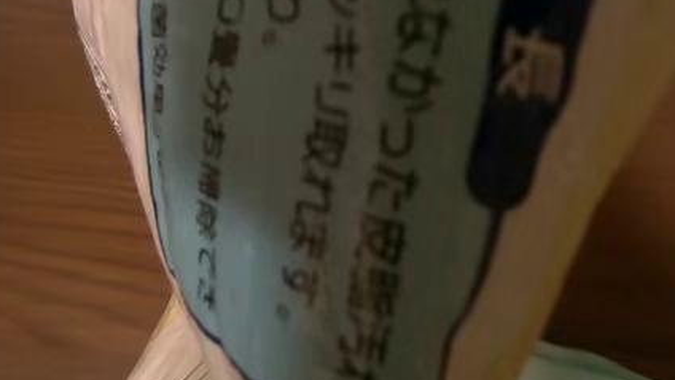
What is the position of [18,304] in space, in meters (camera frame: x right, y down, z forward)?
(-0.170, 0.061, 0.264)

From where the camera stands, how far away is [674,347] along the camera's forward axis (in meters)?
0.269

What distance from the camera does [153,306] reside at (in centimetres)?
26.6

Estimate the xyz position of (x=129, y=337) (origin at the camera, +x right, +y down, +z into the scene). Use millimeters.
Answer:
(-107, 77, 260)

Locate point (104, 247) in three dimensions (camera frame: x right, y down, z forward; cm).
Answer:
(-12.8, 3.1, 27.6)

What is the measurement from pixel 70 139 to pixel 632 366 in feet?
1.078

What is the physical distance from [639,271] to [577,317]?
4.4cm

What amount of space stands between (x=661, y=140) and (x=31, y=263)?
36.2 cm

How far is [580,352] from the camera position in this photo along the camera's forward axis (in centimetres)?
26.4

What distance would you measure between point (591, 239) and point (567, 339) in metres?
0.056

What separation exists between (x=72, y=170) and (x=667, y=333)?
1.091 feet

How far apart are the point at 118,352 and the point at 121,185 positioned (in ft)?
0.301

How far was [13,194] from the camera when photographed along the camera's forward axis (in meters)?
0.284

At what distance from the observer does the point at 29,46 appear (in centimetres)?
31.7

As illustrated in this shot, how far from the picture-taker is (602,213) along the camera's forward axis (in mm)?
290

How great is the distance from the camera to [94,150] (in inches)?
11.59

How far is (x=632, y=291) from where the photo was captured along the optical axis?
277mm

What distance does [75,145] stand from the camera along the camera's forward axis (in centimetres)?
29.5
